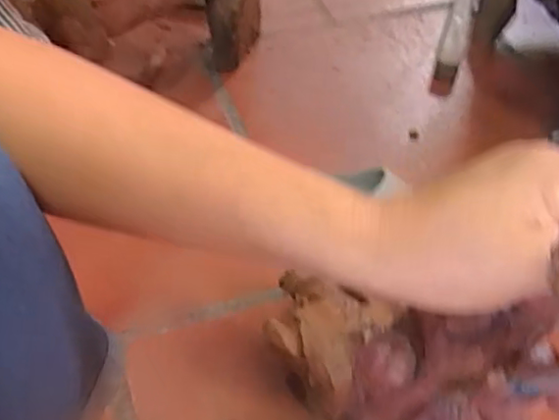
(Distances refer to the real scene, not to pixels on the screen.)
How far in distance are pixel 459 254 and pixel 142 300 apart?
61.2cm

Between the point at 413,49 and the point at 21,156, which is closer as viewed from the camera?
the point at 21,156

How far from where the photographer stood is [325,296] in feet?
2.009

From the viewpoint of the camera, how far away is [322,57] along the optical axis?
3.419 ft

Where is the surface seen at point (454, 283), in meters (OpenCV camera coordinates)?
(0.067, 0.029, 0.227)

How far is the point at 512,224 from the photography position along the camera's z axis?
219 mm

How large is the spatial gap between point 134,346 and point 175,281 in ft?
0.409

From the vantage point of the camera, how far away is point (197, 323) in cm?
67.4

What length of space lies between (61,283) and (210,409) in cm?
38.5

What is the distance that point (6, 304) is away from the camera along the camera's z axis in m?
0.216

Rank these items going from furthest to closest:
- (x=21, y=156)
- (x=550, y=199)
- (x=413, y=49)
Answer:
(x=413, y=49) > (x=21, y=156) > (x=550, y=199)

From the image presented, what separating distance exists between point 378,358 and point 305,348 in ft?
0.891

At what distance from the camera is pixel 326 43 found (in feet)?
3.513

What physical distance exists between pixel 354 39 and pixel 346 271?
0.885m

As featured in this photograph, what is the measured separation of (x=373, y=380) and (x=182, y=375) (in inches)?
15.20

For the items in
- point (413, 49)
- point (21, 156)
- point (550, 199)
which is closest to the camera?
point (550, 199)

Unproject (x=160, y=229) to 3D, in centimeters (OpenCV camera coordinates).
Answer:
(-5.4, 1.0, 27.4)

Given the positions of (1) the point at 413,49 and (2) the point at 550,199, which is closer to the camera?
(2) the point at 550,199

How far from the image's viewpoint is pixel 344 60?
1.034 metres

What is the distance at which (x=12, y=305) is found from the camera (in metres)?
0.219

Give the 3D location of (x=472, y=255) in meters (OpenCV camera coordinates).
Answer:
(0.071, 0.018, 0.221)

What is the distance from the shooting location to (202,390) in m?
0.627
